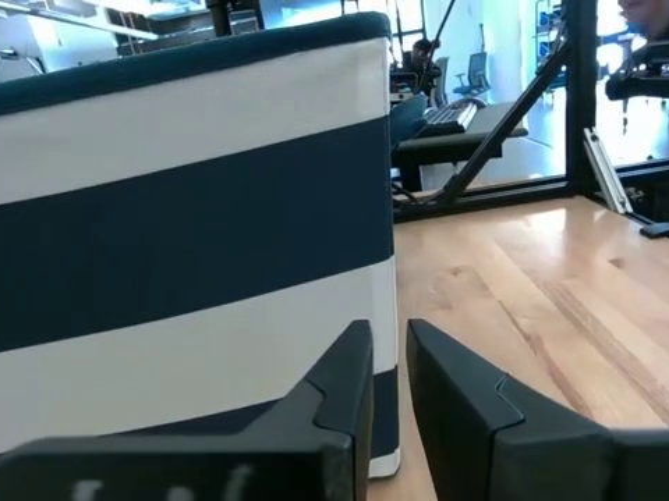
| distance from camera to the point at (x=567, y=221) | 24.8 in |
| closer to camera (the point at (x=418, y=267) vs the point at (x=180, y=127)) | the point at (x=180, y=127) |
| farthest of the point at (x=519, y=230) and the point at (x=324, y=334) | the point at (x=519, y=230) |
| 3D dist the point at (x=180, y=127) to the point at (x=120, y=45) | 190.6 in |
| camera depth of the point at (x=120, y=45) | 165.3 in |
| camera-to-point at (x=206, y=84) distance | 6.3 in |
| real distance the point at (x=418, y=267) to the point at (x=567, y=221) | 9.2 in |
